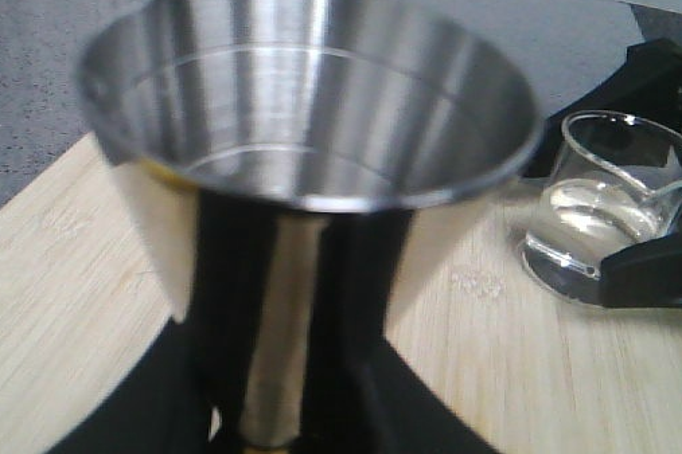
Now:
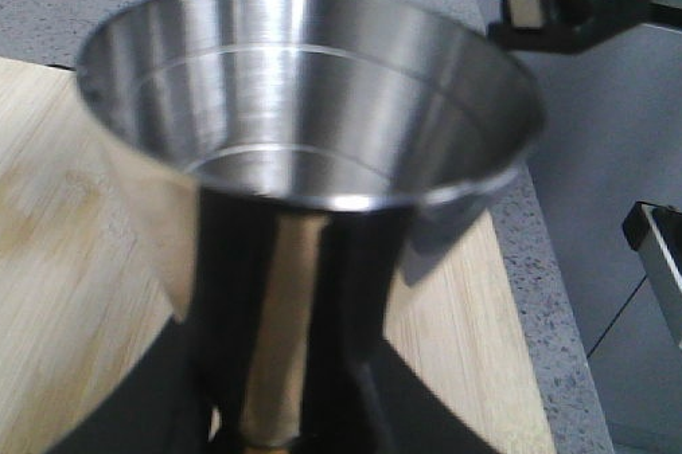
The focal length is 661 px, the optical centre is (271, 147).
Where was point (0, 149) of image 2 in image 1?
hidden
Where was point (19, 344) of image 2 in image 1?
hidden
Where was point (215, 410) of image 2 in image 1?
on the gripper
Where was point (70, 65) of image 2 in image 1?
hidden
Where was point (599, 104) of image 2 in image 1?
out of view
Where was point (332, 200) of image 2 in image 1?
moved
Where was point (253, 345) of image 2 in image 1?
on the gripper
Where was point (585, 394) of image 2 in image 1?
out of view
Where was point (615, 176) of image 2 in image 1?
out of view
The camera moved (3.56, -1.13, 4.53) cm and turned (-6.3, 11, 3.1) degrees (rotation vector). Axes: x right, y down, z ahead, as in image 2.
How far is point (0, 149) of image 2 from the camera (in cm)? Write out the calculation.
Same point in image 1: hidden, so can't triangulate
Depth: about 24.3 cm
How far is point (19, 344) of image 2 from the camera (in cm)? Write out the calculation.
Same point in image 1: hidden, so can't triangulate
Depth: about 18.0 cm
